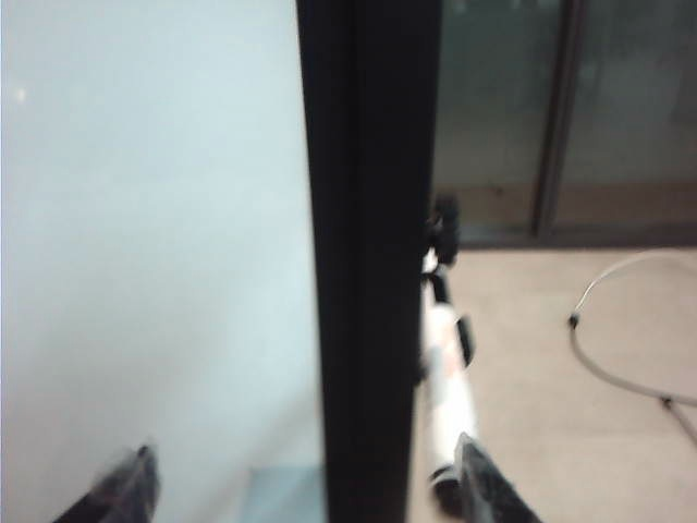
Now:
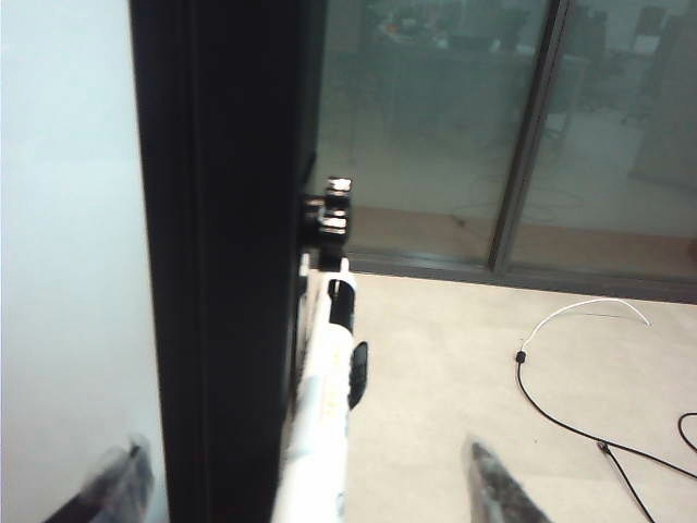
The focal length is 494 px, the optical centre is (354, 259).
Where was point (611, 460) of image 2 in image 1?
[672, 415]
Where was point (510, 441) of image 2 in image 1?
[570, 404]
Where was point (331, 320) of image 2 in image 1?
[434, 301]
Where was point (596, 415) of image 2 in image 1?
[655, 371]
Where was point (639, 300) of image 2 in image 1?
[692, 251]
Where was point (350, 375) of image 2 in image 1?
[459, 343]
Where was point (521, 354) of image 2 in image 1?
[573, 318]
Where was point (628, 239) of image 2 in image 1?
[675, 190]
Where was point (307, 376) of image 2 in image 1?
[426, 349]
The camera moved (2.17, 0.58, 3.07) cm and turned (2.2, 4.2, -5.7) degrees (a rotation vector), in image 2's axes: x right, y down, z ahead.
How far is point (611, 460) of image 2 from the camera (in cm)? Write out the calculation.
In image 1: (672, 415)
Lens distortion: small
Without the rotation = (672, 415) rotated by (-2.2, -4.2, 5.7) degrees = (610, 457)
Parallax in y = 457 - 460 = -3 px, too small to triangulate
Depth ≈ 127.7 cm
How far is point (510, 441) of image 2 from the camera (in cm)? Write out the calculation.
In image 1: (570, 404)
Lens distortion: small
Without the rotation = (570, 404) rotated by (-2.2, -4.2, 5.7) degrees = (515, 439)
Parallax in x = 515 - 510 = 5 px, too small to triangulate
Depth ≈ 129.1 cm
